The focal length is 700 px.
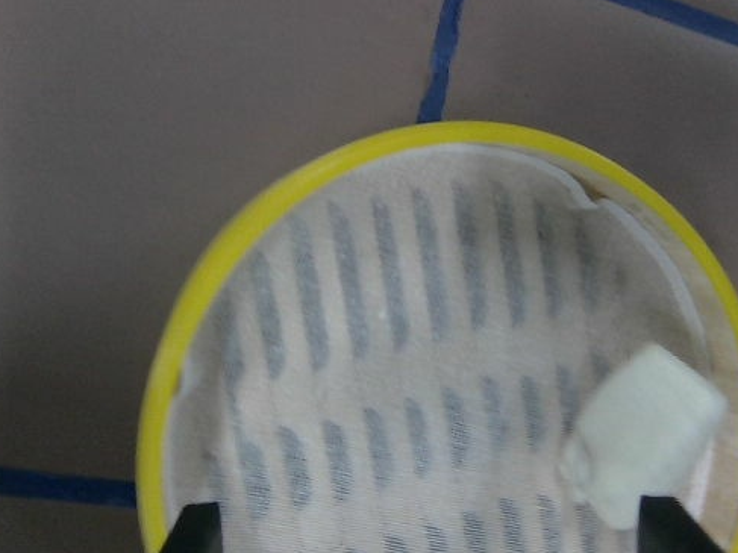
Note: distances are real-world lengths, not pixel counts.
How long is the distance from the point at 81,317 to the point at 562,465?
18.5cm

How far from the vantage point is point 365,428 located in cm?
25.5

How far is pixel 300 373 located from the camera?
249mm

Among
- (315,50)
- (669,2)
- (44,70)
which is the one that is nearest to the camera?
(44,70)

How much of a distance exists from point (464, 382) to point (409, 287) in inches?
1.64

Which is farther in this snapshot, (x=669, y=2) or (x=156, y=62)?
(x=669, y=2)

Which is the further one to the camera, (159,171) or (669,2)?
(669,2)

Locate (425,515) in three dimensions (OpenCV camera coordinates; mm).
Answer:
(21, 88, 260)

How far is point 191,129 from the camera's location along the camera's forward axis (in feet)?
0.854

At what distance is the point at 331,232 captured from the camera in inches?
9.76

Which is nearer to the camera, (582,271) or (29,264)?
(29,264)

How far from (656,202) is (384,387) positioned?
116mm

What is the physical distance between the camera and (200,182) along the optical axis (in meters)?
0.262

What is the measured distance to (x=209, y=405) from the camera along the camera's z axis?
23.8 centimetres

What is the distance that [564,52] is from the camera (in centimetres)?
29.2

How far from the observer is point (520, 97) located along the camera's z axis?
289mm

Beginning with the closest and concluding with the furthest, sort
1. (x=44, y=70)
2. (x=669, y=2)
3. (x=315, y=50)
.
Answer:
1. (x=44, y=70)
2. (x=315, y=50)
3. (x=669, y=2)

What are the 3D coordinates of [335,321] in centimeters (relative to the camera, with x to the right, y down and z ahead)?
(-1.2, 1.6, 25.2)

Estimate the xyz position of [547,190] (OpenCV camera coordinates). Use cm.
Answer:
(6.7, -3.2, 26.2)

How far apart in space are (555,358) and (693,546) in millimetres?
149

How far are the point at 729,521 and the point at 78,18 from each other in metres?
0.291

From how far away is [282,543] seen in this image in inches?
9.76

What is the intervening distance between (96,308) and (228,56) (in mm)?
105
